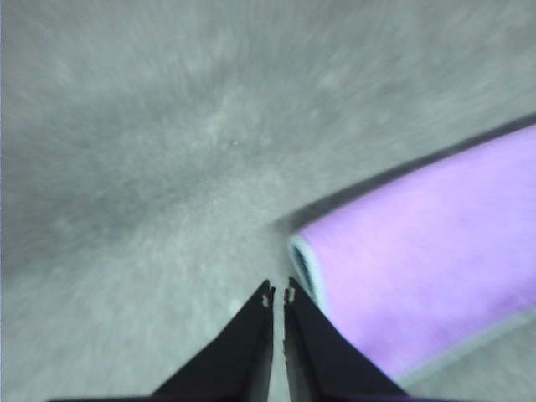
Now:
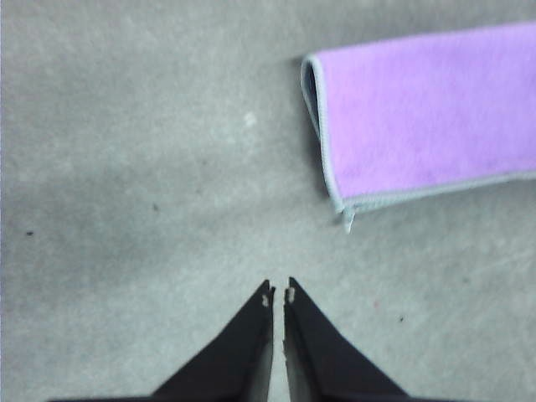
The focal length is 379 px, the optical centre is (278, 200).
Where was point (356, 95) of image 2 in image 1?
[357, 269]
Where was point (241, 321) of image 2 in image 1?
on the gripper
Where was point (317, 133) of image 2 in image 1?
hidden
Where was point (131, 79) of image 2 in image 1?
[82, 298]
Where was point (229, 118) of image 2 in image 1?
[210, 314]
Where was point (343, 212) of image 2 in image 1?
hidden
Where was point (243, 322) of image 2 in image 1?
on the gripper
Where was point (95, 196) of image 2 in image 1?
out of view
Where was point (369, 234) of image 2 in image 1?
hidden
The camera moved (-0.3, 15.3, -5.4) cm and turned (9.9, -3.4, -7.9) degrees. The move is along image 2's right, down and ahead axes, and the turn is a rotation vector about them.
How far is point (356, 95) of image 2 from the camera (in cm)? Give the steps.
Match in image 1: (357, 269)
Lens distortion: small
With the camera's turn undone = (357, 269) rotated by (-9.9, 3.4, 7.9) degrees = (370, 354)
Disparity in y = 354 - 95 = 259 px
Pixels from centre = 354 - 200 = 154 px
Depth = (focal length * move down - pixels from centre * move ahead) / disparity = (379 * 15.3 - 154 * (-5.4)) / 259 = (5798.7 - (-831.6)) / 259 = 6630.3 / 259 = 25.6 cm
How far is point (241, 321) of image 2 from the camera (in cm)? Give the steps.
Match in image 1: it moves with the camera, so can't triangulate
Depth by eye ~ 9.6 cm
